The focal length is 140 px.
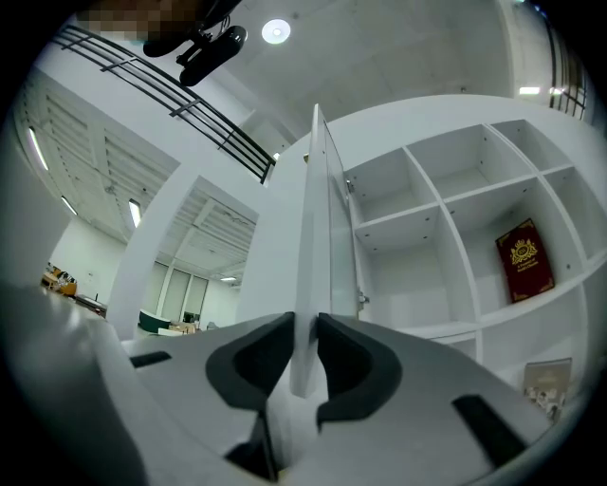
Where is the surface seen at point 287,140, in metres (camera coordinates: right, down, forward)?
(-0.477, -2.700, 3.367)

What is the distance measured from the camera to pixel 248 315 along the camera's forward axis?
3.334 feet

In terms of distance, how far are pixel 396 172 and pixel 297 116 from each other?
4451 mm

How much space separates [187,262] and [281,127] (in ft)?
16.25

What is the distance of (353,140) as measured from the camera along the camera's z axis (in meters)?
1.14

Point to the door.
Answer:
(318, 237)

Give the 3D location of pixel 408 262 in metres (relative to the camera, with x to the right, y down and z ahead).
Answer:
(0.415, 0.085, 0.504)

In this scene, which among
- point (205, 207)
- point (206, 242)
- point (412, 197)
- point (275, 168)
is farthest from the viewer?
point (206, 242)

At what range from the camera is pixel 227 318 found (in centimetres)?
545.3

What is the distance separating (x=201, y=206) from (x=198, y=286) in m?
5.27

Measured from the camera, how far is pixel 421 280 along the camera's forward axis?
1.461 ft

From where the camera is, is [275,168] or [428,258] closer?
[428,258]

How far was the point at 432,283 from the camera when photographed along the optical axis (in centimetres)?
41.5

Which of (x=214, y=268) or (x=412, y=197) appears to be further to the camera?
(x=214, y=268)

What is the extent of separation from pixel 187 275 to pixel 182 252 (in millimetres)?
2521

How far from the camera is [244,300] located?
1150 millimetres

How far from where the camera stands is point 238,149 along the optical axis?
1916 mm

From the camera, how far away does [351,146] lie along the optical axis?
1.11 meters
